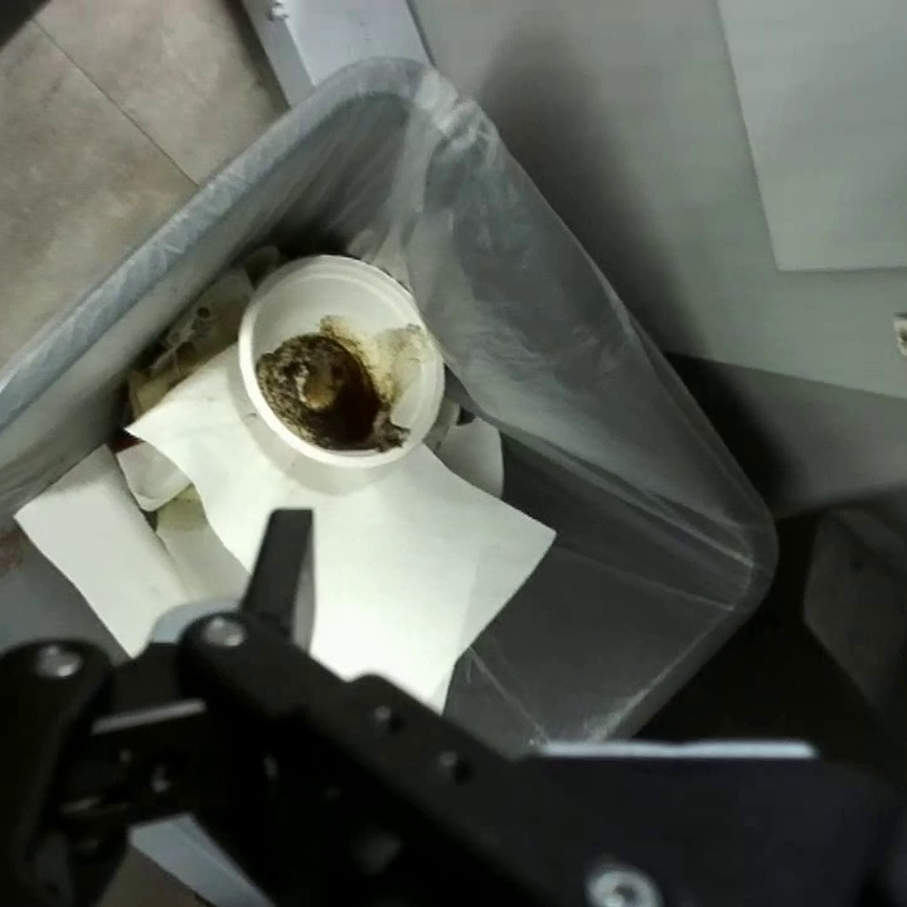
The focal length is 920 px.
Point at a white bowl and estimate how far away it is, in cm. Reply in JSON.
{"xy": [321, 287], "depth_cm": 66.9}
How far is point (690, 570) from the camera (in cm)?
58.2
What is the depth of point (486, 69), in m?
0.698
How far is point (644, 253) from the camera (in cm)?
58.6
